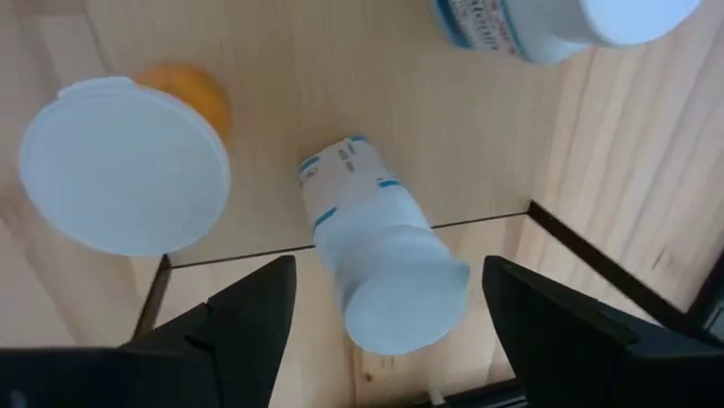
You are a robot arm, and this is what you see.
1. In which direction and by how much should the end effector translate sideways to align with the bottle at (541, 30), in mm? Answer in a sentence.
In the left-right direction, the bottle at (541, 30) is displaced from the claw by 37 millimeters to the right.
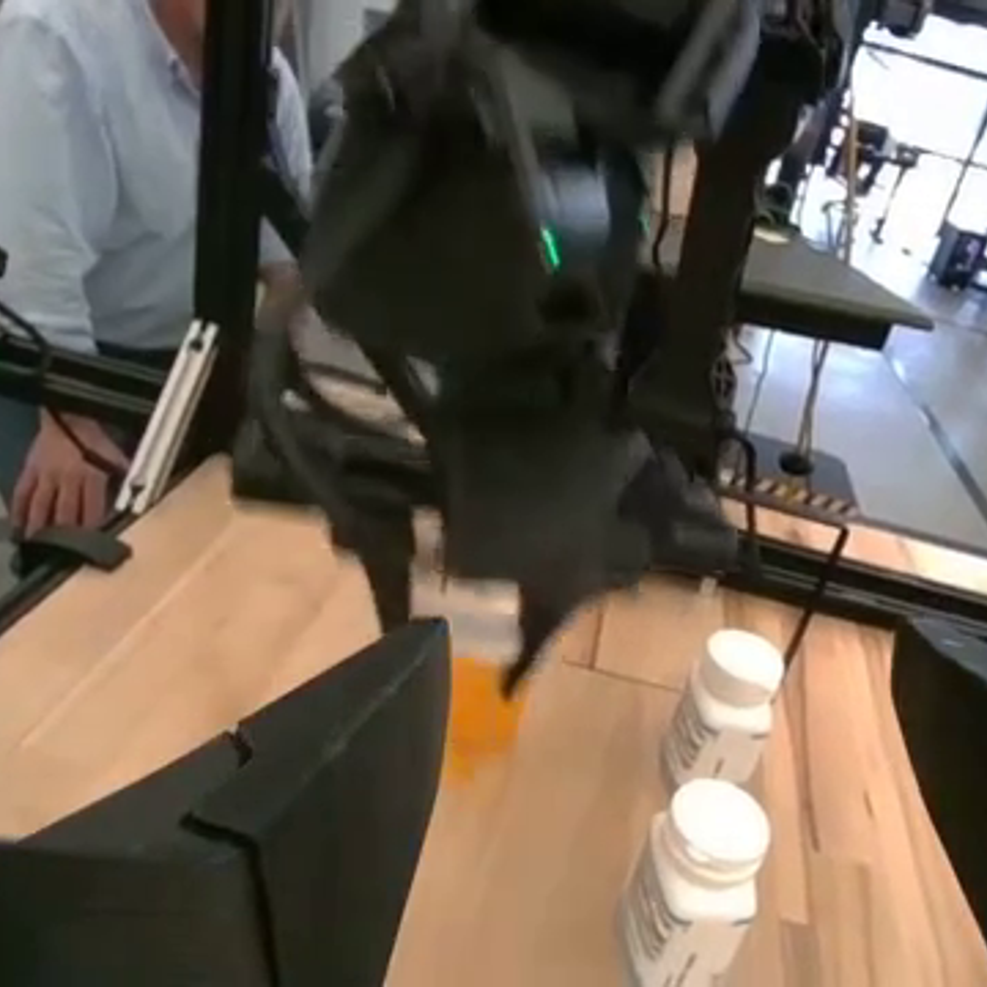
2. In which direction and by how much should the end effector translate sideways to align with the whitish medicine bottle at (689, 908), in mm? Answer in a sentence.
In the left-right direction, the whitish medicine bottle at (689, 908) is displaced from the claw by 21 millimeters to the right.
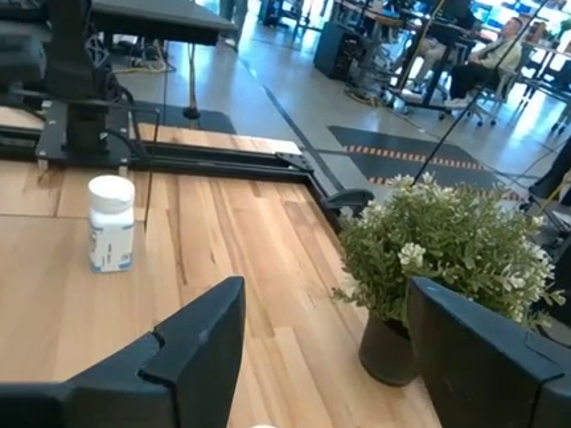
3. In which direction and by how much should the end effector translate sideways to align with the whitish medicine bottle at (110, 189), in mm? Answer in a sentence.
In the left-right direction, the whitish medicine bottle at (110, 189) is displaced from the claw by 177 millimeters to the left.
